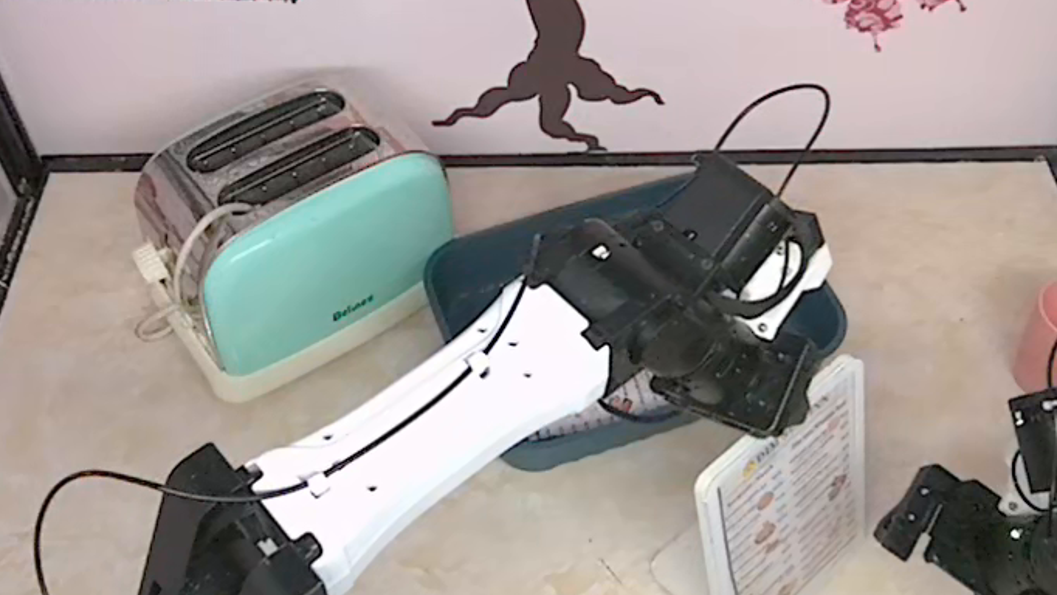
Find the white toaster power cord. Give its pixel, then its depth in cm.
(168, 319), 106.4 cm
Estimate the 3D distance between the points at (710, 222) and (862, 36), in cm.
64.9
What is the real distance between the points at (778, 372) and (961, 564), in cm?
18.0
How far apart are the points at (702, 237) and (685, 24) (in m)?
0.604
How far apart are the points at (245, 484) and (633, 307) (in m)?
0.204
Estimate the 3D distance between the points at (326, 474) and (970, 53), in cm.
96.5
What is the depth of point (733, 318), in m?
0.698
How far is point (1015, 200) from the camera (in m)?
1.253
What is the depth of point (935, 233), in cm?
118.7
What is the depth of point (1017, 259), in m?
1.150
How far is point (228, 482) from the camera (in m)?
0.498
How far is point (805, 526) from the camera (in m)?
0.864
